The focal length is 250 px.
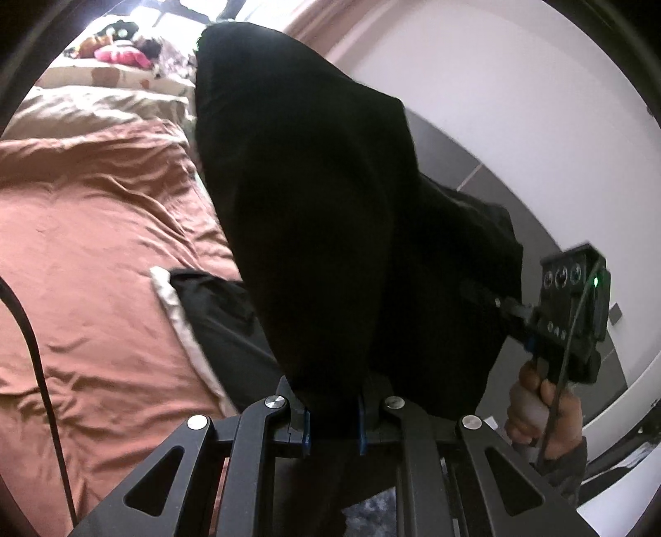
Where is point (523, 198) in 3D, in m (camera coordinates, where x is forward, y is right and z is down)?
(0.849, 0.857, -0.386)

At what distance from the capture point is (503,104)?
80.3 centimetres

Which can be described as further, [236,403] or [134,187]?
[134,187]

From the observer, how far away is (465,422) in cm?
6.1

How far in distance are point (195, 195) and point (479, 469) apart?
33.17 inches

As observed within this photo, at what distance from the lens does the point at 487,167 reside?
3.047 feet

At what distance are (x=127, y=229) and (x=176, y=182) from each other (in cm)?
25.3

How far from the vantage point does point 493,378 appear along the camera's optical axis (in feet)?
3.162

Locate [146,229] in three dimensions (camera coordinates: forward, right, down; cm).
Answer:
(46.4, -43.5, -12.8)

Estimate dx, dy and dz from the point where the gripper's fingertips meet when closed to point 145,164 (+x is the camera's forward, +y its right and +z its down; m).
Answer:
(0.377, -0.525, -0.371)

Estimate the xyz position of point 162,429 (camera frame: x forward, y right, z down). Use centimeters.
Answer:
(25.3, -24.1, 20.6)

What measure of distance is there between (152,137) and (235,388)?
0.768m

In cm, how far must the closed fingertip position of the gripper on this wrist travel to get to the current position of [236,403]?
26.2

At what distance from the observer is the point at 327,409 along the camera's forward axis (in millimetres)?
80

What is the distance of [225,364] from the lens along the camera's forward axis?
0.328 metres

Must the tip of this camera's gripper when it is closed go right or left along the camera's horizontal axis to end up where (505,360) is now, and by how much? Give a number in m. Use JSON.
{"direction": "right", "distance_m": 0.797}

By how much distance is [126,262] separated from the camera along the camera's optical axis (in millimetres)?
384

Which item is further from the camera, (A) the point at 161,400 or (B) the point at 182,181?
(B) the point at 182,181

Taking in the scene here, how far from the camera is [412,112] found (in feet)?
3.561

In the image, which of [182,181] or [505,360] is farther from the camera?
[505,360]

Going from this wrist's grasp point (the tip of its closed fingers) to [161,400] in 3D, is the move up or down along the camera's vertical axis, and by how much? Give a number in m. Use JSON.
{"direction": "down", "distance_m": 0.138}

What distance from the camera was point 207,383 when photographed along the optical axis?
0.345 meters

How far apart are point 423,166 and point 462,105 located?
0.429 m

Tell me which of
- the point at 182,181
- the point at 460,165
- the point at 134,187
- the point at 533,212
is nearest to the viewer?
the point at 134,187

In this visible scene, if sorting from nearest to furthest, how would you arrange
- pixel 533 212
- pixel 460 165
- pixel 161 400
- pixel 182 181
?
1. pixel 161 400
2. pixel 182 181
3. pixel 533 212
4. pixel 460 165

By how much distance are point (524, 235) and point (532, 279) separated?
7.75 inches

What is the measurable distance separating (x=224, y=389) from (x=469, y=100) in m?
1.509
